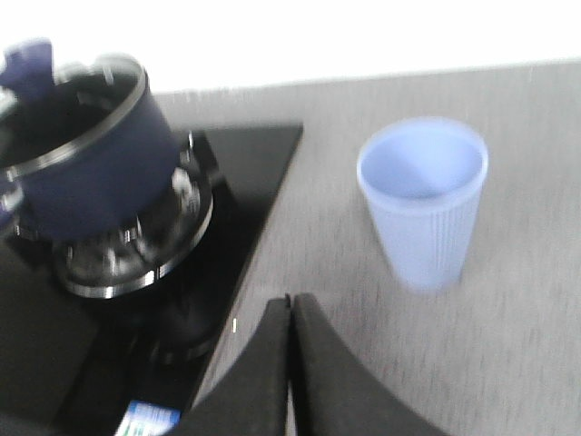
spatial distance the surface at (389, 396) to the surface at (291, 37) (cm): 55.5
real distance the surface at (474, 35) to the surface at (162, 203) (cm): 39.2
distance from camera to the surface at (474, 371) (cm): 29.8
the surface at (291, 37) depth (cm): 56.8
the surface at (88, 148) z-depth (cm): 33.3
